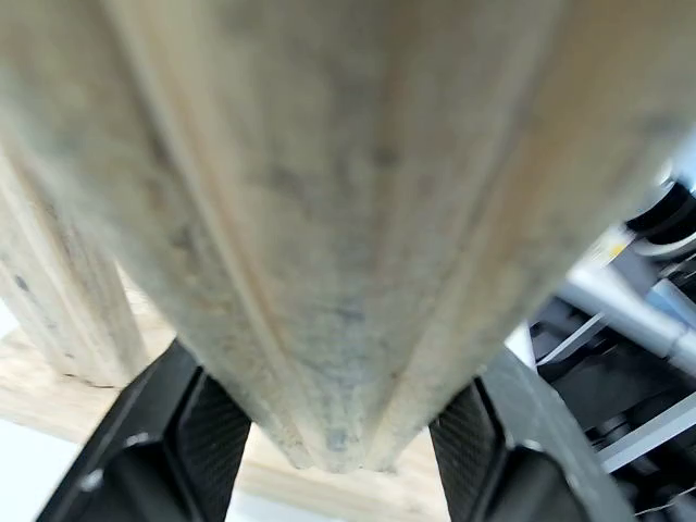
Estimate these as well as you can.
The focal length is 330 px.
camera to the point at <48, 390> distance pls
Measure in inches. Approx. 6.8 in.
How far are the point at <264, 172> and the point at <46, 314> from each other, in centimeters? Approx. 16.4 cm.
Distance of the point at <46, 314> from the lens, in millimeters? Approx. 141 mm.
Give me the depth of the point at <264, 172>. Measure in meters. Approx. 0.035 m.
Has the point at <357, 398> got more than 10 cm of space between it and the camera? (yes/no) No.
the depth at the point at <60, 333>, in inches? Approx. 5.9 in.
